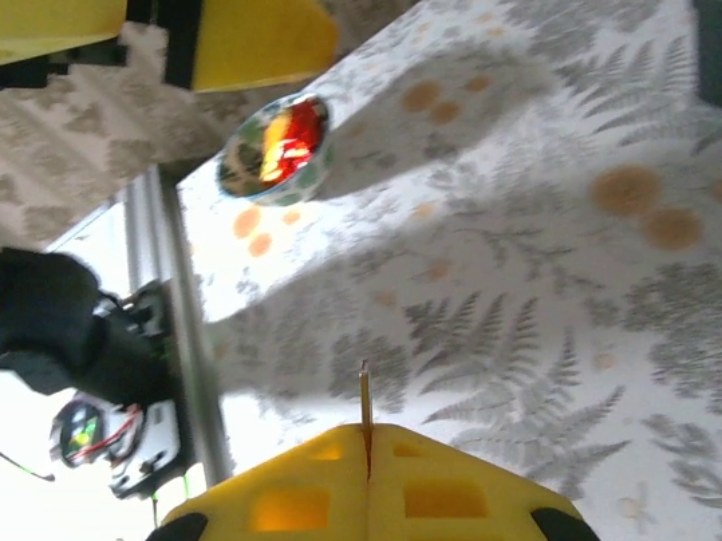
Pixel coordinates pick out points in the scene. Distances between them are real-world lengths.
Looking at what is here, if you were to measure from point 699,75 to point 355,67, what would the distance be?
33.9cm

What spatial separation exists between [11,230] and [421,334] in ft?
1.915

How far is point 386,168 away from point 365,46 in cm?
20.2

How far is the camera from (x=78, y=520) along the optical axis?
41.6 centimetres

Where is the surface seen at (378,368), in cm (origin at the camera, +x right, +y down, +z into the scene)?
(1.2, 6.6, 35.3)

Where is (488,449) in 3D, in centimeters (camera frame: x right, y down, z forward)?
(7.1, 9.9, 29.2)

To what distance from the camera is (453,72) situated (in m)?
0.477

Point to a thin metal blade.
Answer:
[365, 401]

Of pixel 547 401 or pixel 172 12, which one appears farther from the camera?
pixel 547 401

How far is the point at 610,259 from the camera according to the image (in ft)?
1.030

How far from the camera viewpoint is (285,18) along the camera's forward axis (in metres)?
0.181

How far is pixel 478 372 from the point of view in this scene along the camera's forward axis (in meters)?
0.317

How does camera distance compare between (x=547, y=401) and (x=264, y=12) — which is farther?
(x=547, y=401)

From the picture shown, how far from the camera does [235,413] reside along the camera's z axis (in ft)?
1.292

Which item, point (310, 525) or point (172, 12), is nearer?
point (310, 525)

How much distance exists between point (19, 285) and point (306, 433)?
21.8 centimetres

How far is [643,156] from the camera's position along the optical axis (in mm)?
338

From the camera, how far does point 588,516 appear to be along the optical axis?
0.834 ft
